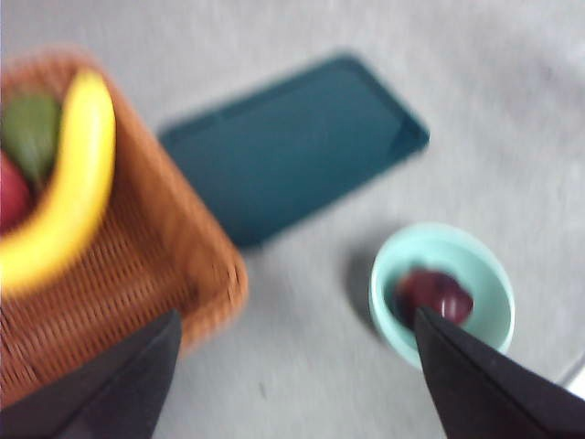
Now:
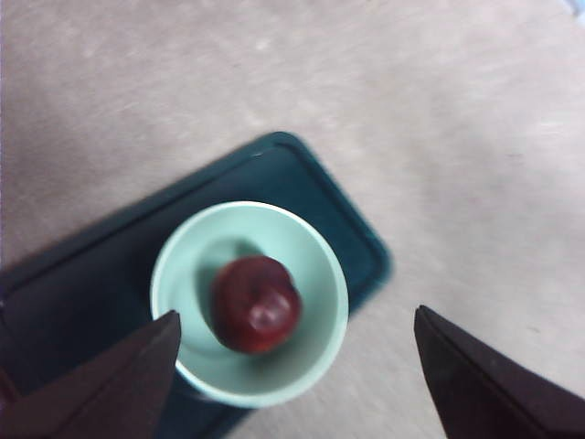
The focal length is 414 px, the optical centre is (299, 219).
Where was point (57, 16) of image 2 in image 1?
out of view
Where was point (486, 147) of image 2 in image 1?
[520, 64]
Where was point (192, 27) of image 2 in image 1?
out of view
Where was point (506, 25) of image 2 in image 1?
out of view
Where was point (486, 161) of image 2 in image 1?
[520, 74]
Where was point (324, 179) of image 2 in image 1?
[376, 79]
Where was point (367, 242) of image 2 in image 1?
[411, 121]
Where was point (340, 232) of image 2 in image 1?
[389, 114]
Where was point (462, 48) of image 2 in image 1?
out of view
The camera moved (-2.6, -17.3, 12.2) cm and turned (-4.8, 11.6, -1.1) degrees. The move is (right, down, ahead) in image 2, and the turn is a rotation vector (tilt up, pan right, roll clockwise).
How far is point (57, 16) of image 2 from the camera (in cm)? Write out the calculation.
In image 1: out of view, so can't triangulate
Estimated depth ≈ 34.0 cm
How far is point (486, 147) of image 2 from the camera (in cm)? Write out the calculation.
In image 1: (520, 64)
Lens distortion: small
Corrected for the turn = (520, 64) rotated by (4.8, -11.6, 1.1) degrees = (430, 41)
Parallax in y = 41 - 147 = -106 px
Pixels from centre = 41 - 219 = -178 px
Depth = (focal length * move down - pixels from centre * move ahead) / parallax = (414 * (-17.3) - (-178) * 12.2) / (-106) = (-7162.2 - (-2171.6)) / (-106) = -4990.6 / (-106) = 47.1 cm
